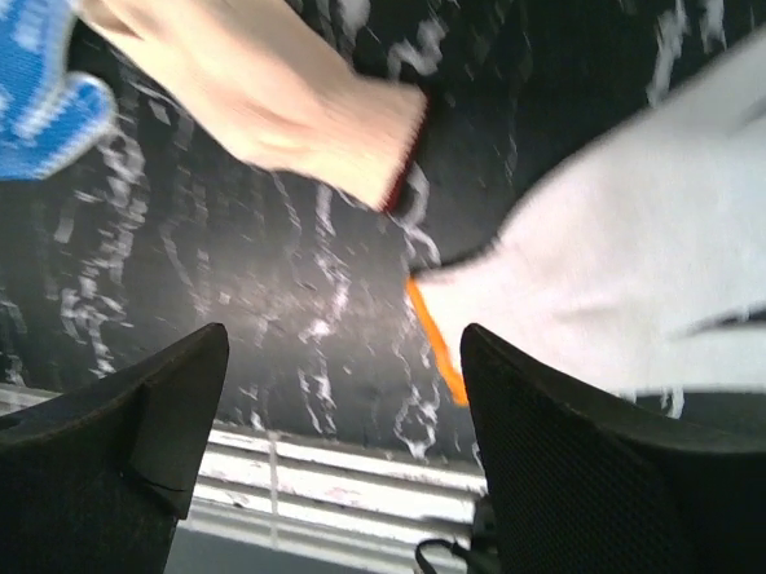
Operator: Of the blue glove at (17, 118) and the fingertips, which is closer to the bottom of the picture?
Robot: the fingertips
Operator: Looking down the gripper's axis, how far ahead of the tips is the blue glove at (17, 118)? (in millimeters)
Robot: 185 mm
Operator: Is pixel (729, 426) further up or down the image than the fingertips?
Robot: down
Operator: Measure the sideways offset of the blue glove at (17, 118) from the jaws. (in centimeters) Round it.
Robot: left 20 cm
